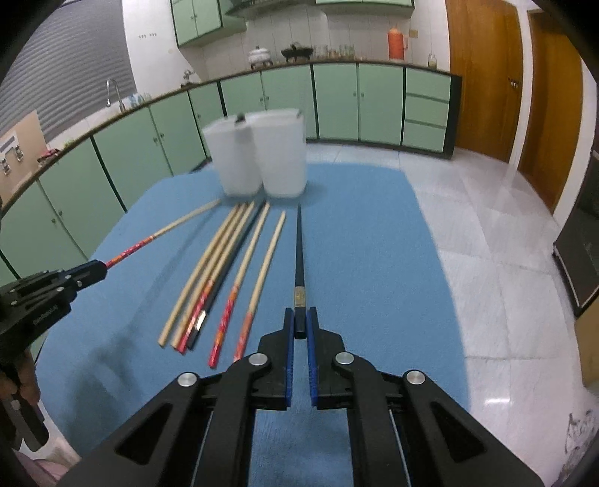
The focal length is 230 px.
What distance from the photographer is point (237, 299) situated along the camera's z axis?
0.733ft

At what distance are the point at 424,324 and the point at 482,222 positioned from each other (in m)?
1.267

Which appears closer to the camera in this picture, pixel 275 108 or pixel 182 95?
pixel 182 95

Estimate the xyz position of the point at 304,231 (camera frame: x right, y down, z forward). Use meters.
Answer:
(0.006, -0.029, 0.284)

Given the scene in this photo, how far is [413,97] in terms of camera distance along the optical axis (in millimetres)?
1313

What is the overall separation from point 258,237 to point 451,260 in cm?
92.1

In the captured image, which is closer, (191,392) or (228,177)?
(191,392)

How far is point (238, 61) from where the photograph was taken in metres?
1.875

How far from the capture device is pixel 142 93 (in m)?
1.370

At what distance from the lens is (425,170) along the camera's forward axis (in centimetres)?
144.2

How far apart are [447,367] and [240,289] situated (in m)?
0.212

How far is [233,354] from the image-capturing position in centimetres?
18.1

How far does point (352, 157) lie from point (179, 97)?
1497 mm

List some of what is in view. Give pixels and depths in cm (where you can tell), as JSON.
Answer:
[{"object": "blue table", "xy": [374, 262], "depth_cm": 23.8}, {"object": "black chopstick", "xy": [298, 255]}]

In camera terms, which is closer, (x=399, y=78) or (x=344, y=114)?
(x=399, y=78)

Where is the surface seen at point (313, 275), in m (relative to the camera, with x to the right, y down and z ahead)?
(0.014, 0.020, 0.236)

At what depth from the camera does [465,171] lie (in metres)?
1.435

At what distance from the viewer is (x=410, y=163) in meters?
1.534
